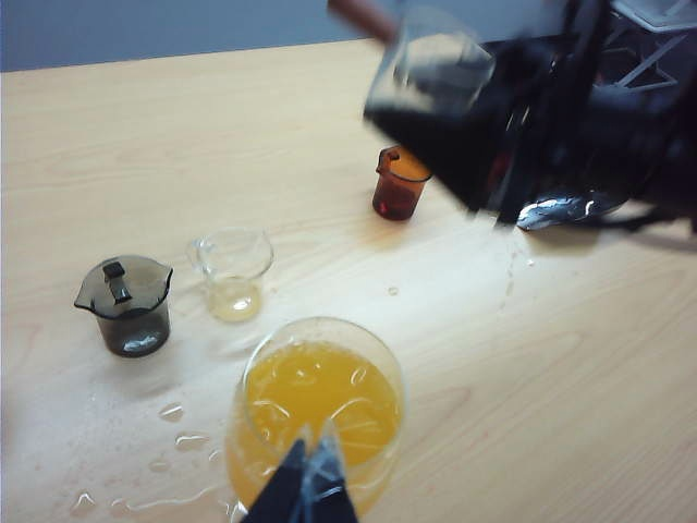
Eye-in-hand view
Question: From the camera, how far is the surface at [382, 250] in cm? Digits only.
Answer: 52.5

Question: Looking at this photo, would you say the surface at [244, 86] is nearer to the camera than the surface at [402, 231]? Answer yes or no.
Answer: No.

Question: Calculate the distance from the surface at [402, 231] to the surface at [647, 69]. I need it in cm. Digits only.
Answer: 320.9

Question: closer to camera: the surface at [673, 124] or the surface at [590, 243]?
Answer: surface at [673, 124]

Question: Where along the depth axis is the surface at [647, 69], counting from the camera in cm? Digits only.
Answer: 301.4

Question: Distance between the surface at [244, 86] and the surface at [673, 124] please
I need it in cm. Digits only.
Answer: 55.5

